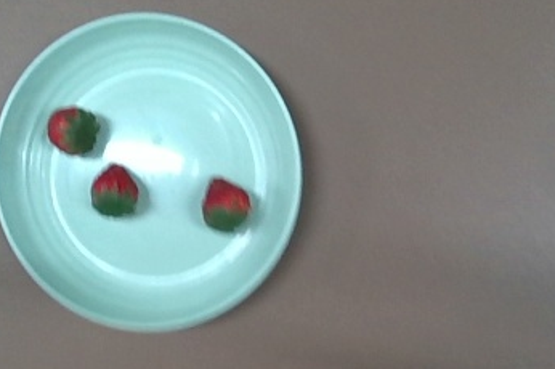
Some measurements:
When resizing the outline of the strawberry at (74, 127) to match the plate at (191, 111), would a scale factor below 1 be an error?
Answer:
Yes.
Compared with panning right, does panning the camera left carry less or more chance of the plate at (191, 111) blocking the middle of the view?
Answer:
More.
